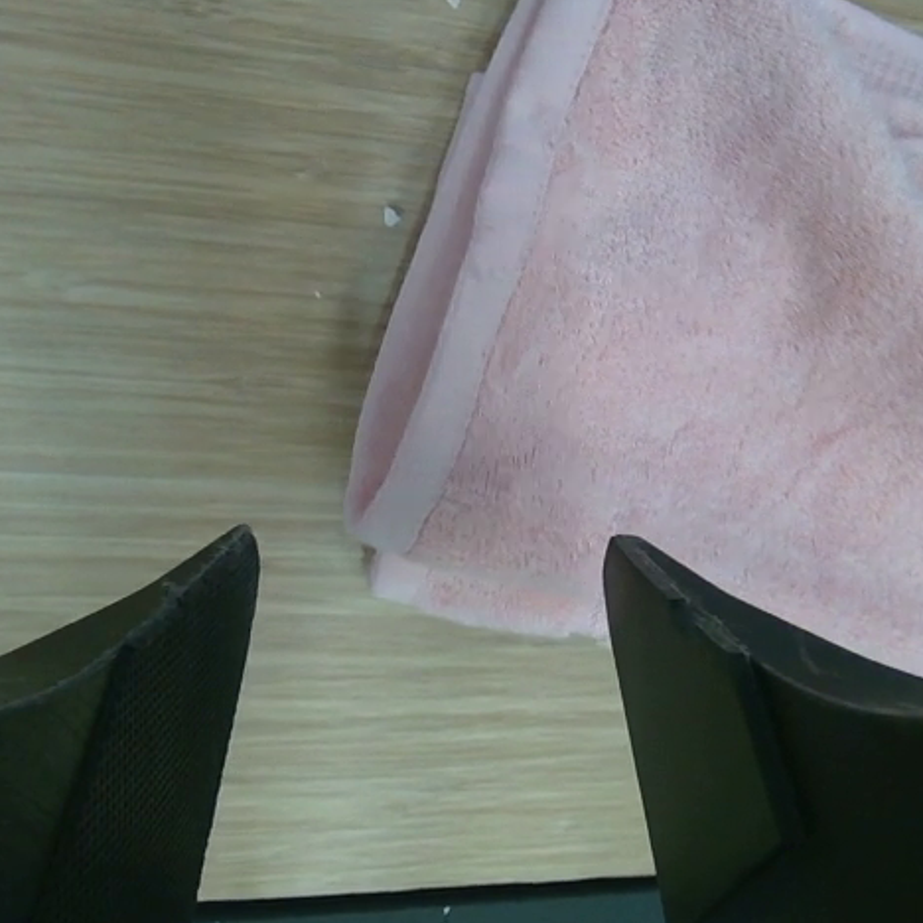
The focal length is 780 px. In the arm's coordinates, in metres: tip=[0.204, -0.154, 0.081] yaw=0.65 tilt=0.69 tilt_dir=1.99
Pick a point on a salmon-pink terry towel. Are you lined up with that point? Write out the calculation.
Salmon-pink terry towel: pixel (740, 306)
Spot straight below the gripper: (400, 485)
Offset right in the picture ≈ 0.094 m
Offset up in the picture ≈ 0.046 m
Picture right, in the arm's axes = (cos(yaw), sin(yaw)) = (cos(0.65), sin(0.65)) = (0.796, 0.605)
Picture up, in the arm's axes = (-sin(yaw), cos(yaw)) = (-0.605, 0.796)
Move = offset right * picture right + offset up * picture up = 0.094 * (0.796, 0.605) + 0.046 * (-0.605, 0.796) = (0.047, 0.093) m
New position = tip + move = (0.204, -0.154) + (0.047, 0.093) = (0.251, -0.061) m
Distance to move = sqrt(0.047^2 + 0.093^2) = 0.104 m
Lined up (within 0.02 m)? 0.104 >= 0.02, so no
